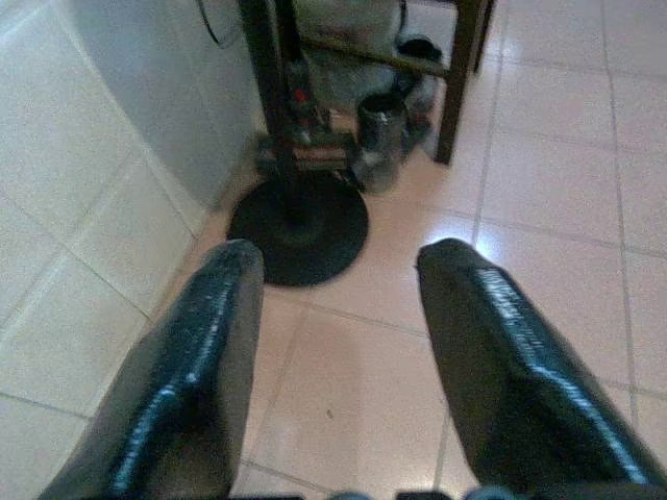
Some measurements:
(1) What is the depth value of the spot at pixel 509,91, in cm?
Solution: It's 103.4 cm away.
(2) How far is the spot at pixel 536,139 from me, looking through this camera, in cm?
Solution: It's about 95.0 cm away.
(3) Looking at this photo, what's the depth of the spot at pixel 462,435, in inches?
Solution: Approximately 3.1 in.
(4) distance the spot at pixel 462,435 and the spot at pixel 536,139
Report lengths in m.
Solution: Straight line: 1.013 m.
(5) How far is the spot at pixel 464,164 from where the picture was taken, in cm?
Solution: It's roughly 92.8 cm from the lens.
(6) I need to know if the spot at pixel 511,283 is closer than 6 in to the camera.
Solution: Yes.
